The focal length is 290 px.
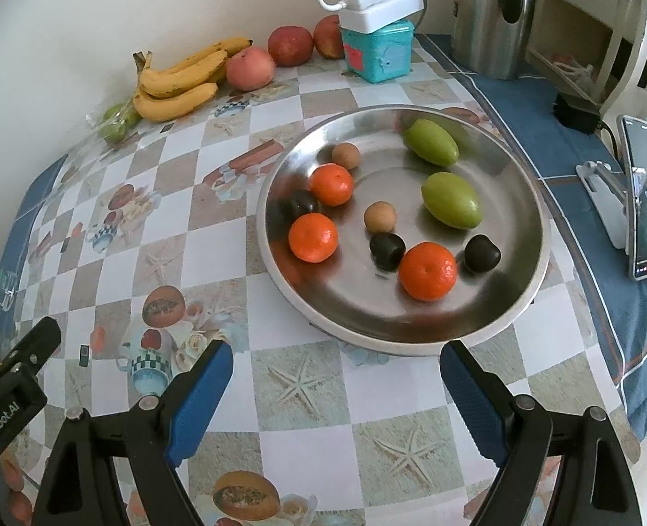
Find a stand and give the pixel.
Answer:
(603, 201)

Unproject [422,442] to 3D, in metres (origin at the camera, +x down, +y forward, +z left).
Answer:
(0.120, 0.157, -0.065)

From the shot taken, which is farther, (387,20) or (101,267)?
(101,267)

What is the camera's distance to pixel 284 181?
24.2cm

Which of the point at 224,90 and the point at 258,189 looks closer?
the point at 258,189

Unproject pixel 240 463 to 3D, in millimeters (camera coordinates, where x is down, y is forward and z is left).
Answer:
(147, 168, 63)

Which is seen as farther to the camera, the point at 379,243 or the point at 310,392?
the point at 379,243

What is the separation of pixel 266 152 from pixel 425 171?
0.169 m

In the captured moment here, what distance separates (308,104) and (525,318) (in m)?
0.331

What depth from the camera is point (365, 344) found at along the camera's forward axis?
16.3 cm

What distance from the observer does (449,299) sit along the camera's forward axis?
0.198m

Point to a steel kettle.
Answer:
(495,7)

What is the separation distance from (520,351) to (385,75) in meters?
0.357

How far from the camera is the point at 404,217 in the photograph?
0.235 m

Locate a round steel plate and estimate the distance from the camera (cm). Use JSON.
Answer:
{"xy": [500, 168], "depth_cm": 21.8}

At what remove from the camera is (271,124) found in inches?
12.40

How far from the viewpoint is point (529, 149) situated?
0.814 ft

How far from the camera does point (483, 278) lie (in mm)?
198

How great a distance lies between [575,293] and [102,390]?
455mm

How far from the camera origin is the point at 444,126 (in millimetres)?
245
